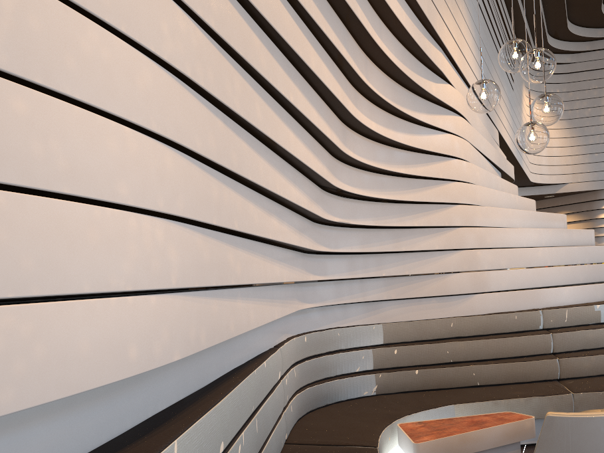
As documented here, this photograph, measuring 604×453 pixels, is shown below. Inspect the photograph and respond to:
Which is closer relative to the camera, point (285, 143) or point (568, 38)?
point (285, 143)

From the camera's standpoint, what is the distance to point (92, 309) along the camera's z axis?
109 cm

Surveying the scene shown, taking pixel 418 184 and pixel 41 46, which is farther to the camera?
pixel 418 184

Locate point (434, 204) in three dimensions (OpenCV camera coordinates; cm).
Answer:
(102, -16, 456)

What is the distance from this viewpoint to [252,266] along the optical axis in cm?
223

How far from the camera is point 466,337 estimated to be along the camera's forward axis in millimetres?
4697

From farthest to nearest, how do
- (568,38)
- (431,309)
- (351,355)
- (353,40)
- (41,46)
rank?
1. (568,38)
2. (431,309)
3. (351,355)
4. (353,40)
5. (41,46)

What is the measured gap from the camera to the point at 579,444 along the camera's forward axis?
1934 mm

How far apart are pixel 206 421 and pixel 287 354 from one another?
180 cm

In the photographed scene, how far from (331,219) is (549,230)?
9.37 feet

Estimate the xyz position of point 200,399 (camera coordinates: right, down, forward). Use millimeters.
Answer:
(-321, 544, 1799)

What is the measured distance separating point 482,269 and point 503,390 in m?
1.01

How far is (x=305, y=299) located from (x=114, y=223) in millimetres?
2684

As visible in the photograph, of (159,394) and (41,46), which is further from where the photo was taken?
(159,394)

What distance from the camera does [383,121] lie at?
12.7 feet

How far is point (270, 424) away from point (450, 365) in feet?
7.24

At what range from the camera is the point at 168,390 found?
5.65 ft

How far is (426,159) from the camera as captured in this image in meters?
4.45

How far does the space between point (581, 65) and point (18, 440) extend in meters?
12.9

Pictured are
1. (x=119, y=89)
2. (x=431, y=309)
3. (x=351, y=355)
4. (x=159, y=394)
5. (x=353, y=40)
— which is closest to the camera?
(x=119, y=89)

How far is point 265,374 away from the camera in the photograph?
2.62m

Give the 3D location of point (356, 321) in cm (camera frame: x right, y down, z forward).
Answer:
(41, 72, 437)

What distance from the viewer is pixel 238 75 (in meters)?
1.93
